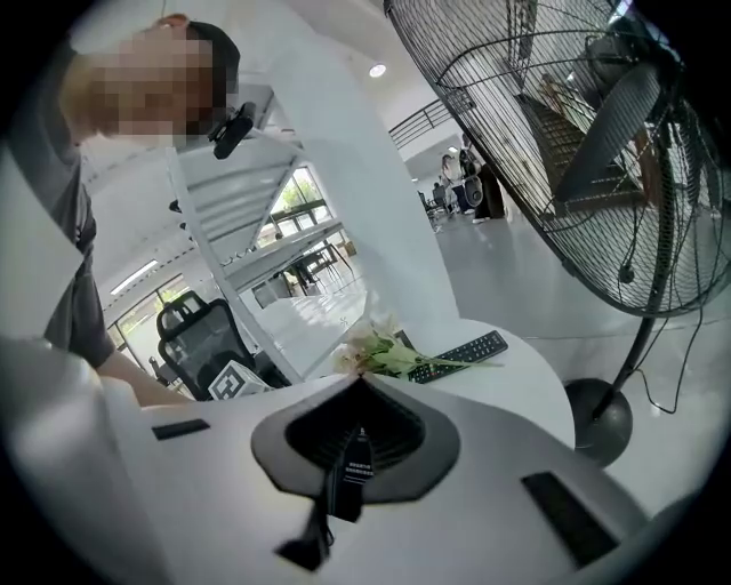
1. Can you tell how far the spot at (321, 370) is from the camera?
52.0 cm
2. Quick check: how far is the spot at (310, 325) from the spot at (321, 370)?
45.9 cm
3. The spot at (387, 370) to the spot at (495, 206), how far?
324.3 cm
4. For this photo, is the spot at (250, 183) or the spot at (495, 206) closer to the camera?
the spot at (250, 183)
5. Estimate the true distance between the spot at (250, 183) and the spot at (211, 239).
63.9 cm
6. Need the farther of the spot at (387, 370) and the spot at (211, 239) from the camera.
the spot at (211, 239)
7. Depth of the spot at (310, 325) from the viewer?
94.0 cm
